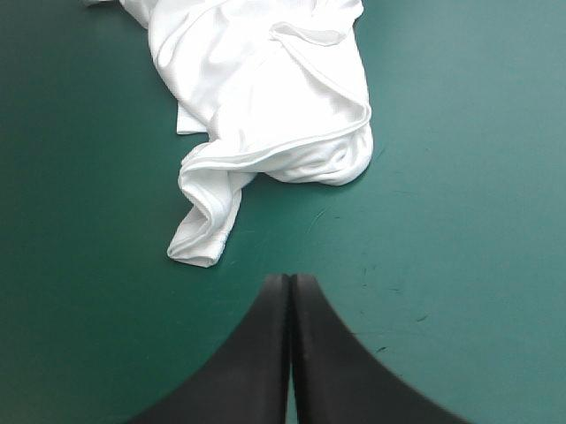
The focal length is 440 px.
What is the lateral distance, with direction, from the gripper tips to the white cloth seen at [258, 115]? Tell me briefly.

Close to 0.023 m to the left.

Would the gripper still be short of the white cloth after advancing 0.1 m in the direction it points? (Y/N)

Y

